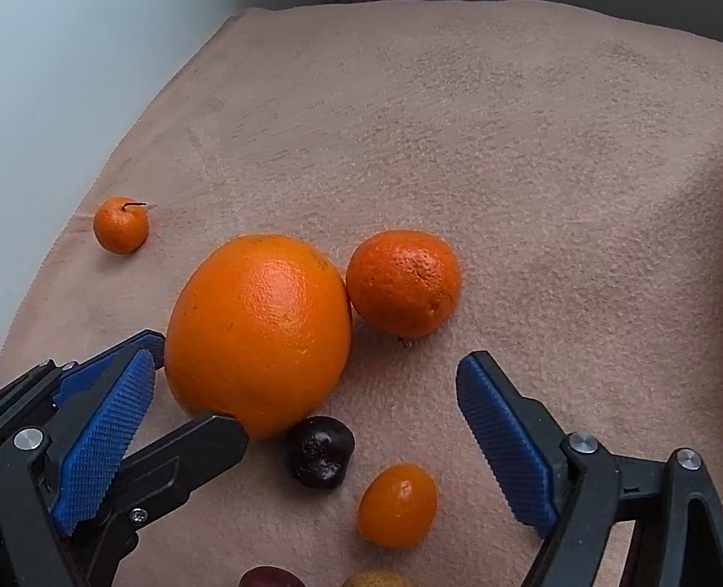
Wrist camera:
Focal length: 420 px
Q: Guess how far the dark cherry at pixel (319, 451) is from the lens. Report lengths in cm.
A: Roughly 14 cm.
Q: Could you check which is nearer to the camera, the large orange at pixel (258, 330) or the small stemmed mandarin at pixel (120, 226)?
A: The large orange.
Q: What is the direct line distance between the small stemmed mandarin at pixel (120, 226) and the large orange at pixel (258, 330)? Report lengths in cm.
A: Roughly 16 cm.
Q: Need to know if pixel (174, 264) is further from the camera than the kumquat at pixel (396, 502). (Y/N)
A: Y.
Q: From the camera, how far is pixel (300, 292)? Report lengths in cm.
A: Roughly 13 cm.
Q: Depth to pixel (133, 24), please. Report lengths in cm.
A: Roughly 25 cm.
